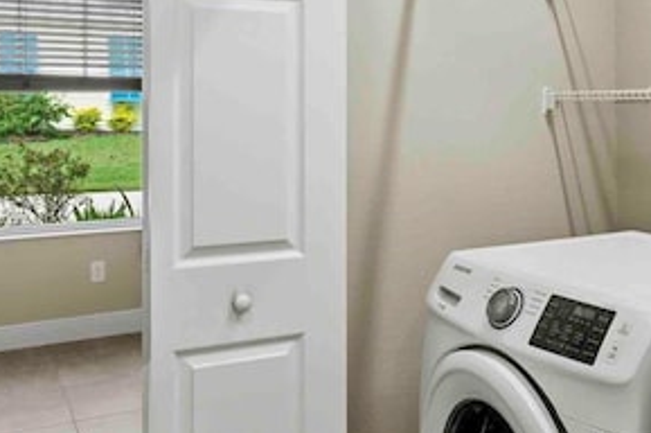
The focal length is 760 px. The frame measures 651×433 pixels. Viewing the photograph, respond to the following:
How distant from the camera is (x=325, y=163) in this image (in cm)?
186

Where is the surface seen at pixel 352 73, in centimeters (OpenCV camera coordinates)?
(8, -40, 207)

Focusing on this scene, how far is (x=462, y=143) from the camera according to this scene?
7.40 ft

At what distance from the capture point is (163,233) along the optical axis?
1716mm

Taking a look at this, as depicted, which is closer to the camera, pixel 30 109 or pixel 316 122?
pixel 316 122

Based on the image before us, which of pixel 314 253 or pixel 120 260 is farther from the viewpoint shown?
pixel 120 260

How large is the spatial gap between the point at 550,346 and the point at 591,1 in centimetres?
139

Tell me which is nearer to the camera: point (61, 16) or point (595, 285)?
point (595, 285)

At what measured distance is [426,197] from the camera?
223cm

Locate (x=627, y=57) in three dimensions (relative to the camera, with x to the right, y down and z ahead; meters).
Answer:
(1.00, -0.53, 2.42)

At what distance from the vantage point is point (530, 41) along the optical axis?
2.32 m

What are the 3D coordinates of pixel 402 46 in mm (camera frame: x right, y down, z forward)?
(221, -488, 2129)

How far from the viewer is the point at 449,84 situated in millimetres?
2213

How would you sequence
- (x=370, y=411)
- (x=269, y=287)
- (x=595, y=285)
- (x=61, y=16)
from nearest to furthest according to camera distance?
1. (x=595, y=285)
2. (x=269, y=287)
3. (x=370, y=411)
4. (x=61, y=16)

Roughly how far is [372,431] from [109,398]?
203 centimetres

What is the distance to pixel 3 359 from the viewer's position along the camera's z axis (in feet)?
14.5

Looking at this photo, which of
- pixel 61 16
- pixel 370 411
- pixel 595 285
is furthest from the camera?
pixel 61 16

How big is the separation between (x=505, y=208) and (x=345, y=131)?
686 mm

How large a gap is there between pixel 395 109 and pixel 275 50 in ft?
1.62

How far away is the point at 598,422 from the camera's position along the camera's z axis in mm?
1390

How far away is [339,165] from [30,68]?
10.8 feet

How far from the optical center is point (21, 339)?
4.60m

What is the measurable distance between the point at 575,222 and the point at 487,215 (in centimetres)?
35
